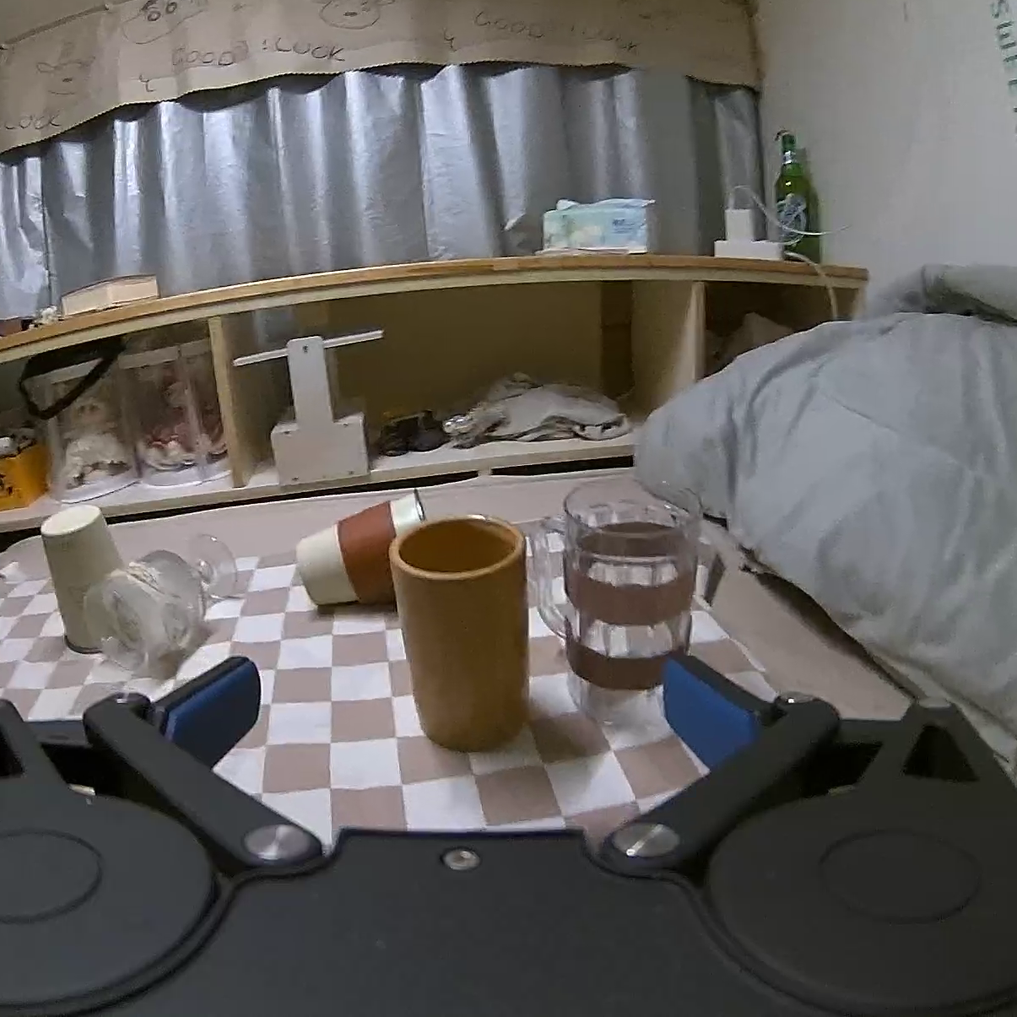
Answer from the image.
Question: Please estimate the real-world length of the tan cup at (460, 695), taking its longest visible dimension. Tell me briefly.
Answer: I'd put the tan cup at (460, 695) at 12.9cm.

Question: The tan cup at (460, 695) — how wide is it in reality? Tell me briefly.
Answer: That'd be about 6.2cm.

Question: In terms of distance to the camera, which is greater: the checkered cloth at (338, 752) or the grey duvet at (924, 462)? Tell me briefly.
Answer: The grey duvet is further.

